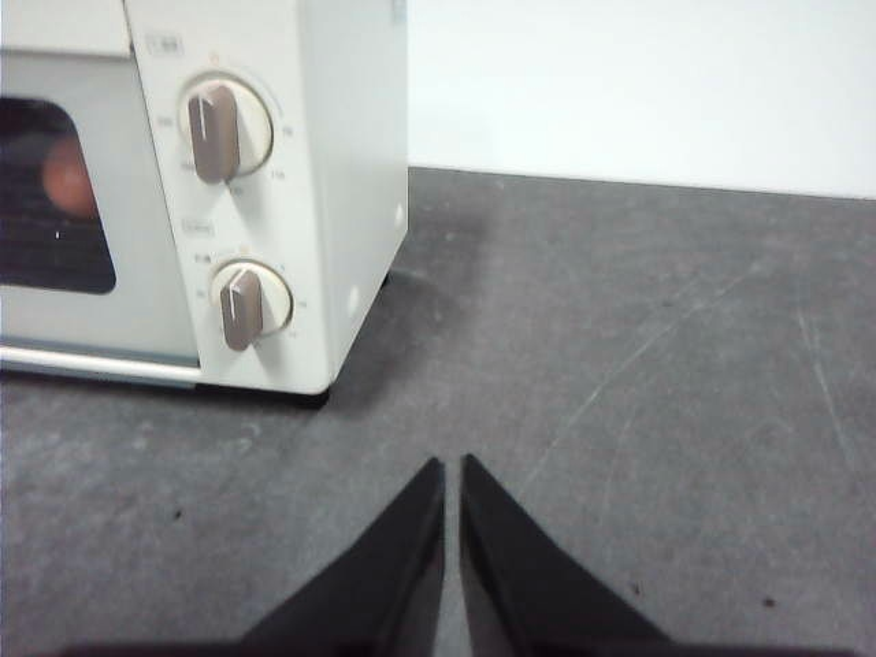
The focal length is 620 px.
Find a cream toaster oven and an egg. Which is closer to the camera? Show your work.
Cream toaster oven: at (205, 151), depth ≈ 22.3 cm
Egg: at (65, 178), depth ≈ 26.1 cm
Comparison: 22.3 < 26.1
Closer to the camera: cream toaster oven
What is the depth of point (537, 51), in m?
0.614
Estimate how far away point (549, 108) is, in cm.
64.1
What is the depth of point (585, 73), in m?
0.620
